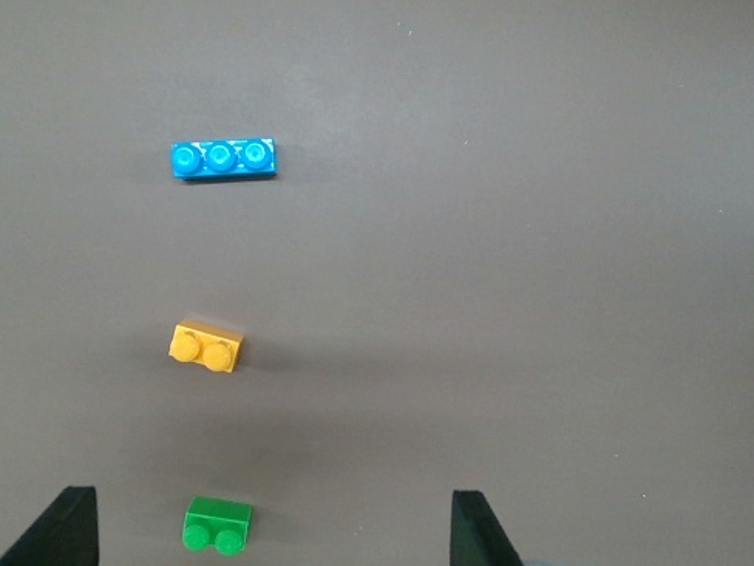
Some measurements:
If you cut the photo in half but wanted to keep the blue brick at (203, 160), which half would you throw away, left or right?
right
If the hand sits mid-frame, which side of it, right or left, has less room to spare because of the blue brick at (203, 160)?
left
